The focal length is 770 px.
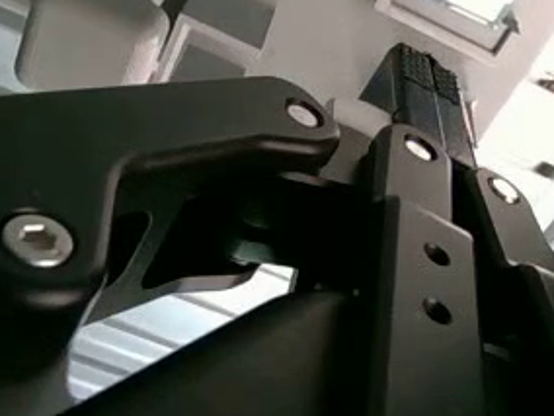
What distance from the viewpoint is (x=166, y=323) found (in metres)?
0.450

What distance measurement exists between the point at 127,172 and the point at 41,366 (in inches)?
0.92

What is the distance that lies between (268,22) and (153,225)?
0.221m

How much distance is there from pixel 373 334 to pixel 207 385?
0.058 ft

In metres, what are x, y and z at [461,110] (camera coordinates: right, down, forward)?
(0.037, -0.020, 0.153)

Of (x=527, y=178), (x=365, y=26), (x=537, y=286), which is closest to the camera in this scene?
(x=537, y=286)

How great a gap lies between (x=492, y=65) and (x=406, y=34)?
0.040m

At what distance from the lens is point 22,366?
0.076m

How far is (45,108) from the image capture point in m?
0.092

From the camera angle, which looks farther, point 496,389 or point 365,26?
point 365,26

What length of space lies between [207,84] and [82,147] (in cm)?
2.8

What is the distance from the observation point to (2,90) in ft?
1.212

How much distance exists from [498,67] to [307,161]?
0.767ft

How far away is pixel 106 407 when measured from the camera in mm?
67

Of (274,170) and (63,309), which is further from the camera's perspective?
(274,170)

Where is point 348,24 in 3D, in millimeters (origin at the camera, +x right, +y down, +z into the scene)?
(30, -77, 318)

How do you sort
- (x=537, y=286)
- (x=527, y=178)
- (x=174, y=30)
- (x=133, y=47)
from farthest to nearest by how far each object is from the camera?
(x=527, y=178) → (x=174, y=30) → (x=133, y=47) → (x=537, y=286)

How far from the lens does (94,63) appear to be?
0.185 meters

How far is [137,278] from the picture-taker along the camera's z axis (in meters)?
0.103

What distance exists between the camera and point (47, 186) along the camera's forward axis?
8.1 centimetres

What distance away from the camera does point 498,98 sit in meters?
0.331

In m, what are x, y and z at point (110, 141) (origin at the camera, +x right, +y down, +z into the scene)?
(-0.019, -0.008, 0.092)

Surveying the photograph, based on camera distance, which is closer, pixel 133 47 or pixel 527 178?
pixel 133 47
